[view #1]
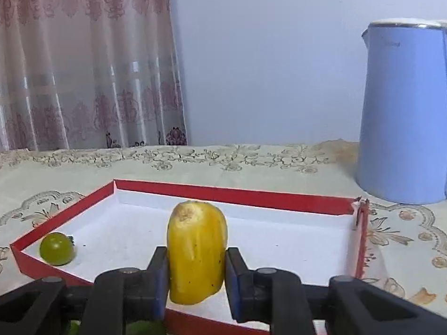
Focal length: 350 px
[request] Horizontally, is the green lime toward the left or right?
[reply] Left.
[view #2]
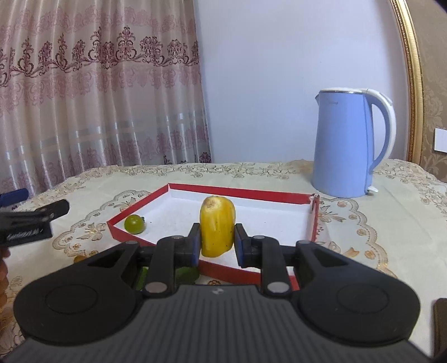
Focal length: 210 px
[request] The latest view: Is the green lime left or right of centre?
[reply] Left.
